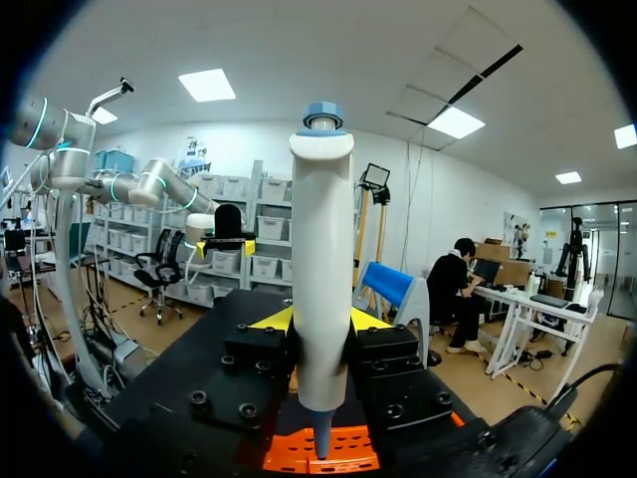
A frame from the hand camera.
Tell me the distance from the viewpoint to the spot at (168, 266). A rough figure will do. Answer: The depth is 167 cm.
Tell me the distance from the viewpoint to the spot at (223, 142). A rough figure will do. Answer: The depth is 260 cm.
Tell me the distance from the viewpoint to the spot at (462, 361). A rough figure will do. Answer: The depth is 139 cm.
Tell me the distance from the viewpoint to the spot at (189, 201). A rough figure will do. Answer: The depth is 73 cm.
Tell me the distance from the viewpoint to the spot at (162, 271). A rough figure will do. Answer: The depth is 164 cm.
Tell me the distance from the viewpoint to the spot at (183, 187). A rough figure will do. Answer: The depth is 70 cm.
